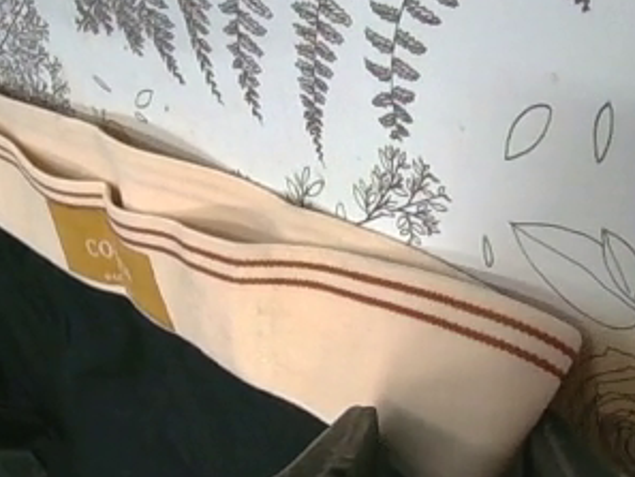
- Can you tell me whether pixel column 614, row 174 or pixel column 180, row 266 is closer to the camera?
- Pixel column 614, row 174
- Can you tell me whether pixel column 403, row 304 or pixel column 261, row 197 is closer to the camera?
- Pixel column 403, row 304
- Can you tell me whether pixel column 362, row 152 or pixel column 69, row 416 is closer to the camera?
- Pixel column 362, row 152
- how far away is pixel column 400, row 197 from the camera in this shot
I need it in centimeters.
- 15.3 centimetres
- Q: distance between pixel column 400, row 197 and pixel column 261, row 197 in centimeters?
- 3.9 centimetres
